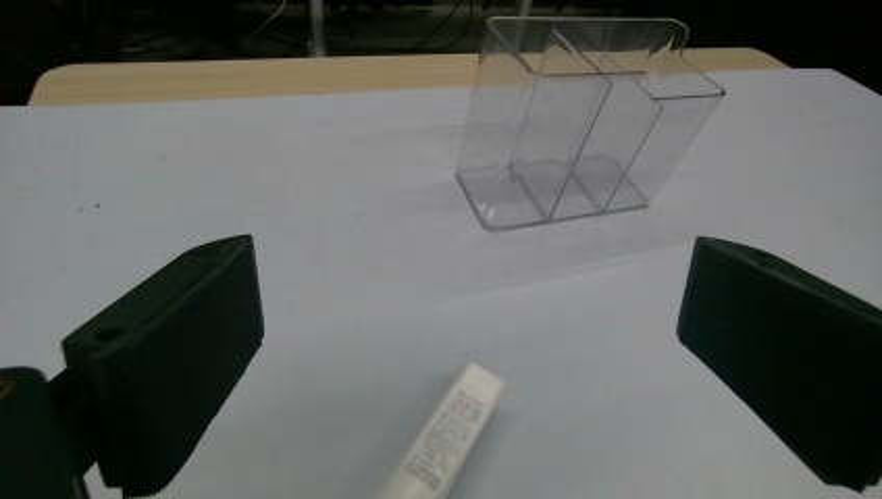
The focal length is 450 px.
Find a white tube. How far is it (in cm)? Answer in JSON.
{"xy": [448, 431], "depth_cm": 17.0}
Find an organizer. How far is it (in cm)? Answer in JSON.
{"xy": [581, 117], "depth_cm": 22.6}
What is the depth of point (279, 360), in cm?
20.0
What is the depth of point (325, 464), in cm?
17.5
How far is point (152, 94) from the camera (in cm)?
34.4
